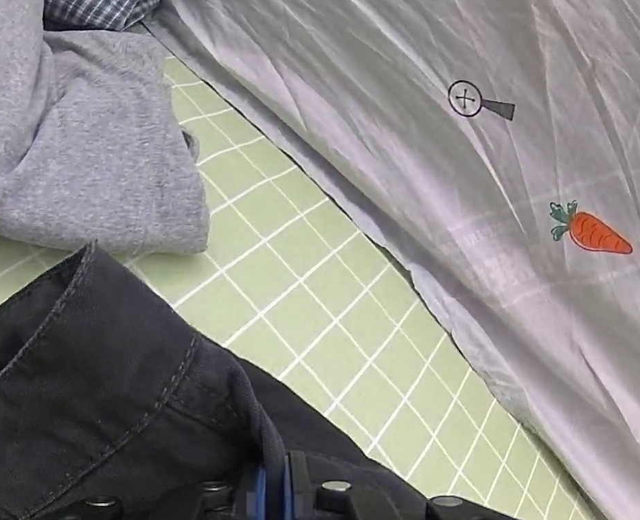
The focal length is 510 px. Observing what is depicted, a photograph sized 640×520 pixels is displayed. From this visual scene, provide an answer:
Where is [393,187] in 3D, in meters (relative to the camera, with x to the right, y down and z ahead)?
(0.061, -0.061, 0.421)

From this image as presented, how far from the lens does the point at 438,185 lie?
41.3 cm

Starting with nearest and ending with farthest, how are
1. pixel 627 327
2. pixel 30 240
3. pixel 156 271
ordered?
1. pixel 30 240
2. pixel 156 271
3. pixel 627 327

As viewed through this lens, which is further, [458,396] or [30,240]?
[458,396]

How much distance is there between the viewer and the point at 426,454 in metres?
0.350

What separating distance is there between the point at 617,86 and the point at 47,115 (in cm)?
36.7

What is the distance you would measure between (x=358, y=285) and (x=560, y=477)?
0.921 ft

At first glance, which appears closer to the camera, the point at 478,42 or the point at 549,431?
the point at 478,42

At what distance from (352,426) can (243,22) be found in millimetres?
342

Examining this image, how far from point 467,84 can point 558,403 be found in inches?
11.47

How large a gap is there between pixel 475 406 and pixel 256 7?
15.12 inches

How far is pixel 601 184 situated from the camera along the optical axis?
34.5 cm

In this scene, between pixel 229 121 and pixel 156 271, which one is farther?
pixel 229 121

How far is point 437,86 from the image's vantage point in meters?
0.372

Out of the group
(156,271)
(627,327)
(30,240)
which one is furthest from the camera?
(627,327)

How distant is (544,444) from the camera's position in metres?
0.438

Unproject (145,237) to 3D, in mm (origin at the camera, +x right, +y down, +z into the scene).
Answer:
(-97, -14, 276)

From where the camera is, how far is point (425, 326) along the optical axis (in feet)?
1.374

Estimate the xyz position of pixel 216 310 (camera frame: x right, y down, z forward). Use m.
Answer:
(-0.064, 0.031, 0.314)

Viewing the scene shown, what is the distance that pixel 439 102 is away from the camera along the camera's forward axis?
1.236 ft

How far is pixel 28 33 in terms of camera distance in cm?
24.4

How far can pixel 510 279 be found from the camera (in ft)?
1.358

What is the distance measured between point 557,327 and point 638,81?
8.58 inches
